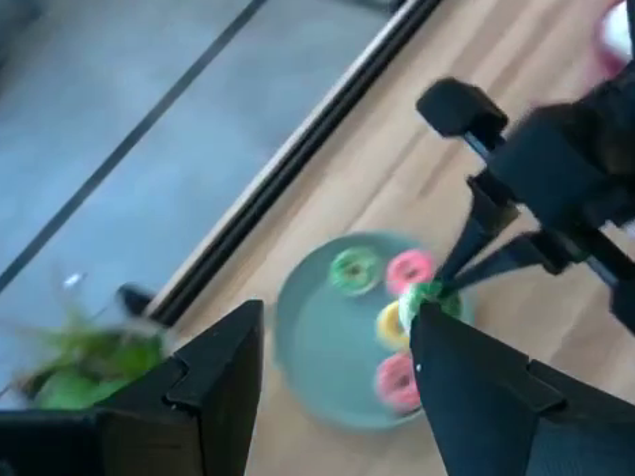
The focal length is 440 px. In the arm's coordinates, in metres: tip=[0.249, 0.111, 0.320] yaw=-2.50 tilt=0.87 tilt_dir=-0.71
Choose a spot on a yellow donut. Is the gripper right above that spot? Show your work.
Yellow donut: at (392, 335)
Where the gripper would land: (408, 441)
Gap right in the image: about -0.003 m
Gap up in the image: about 0.087 m
Image right, in the arm's axes = (cos(yaw), sin(yaw)) = (cos(-2.50), sin(-2.50)) = (-0.801, -0.598)
Image up, in the arm's axes = (-sin(yaw), cos(yaw)) = (0.598, -0.801)
Move = gap right * image right + gap up * image up = -0.003 * (-0.801, -0.598) + 0.087 * (0.598, -0.801) = (0.054, -0.068) m
New position = tip + move = (0.249, 0.111) + (0.054, -0.068) = (0.303, 0.043) m
Distance to move = sqrt(0.054^2 + (-0.068)^2) = 0.087 m
Lined up (within 0.02 m)? 0.087 >= 0.02, so no
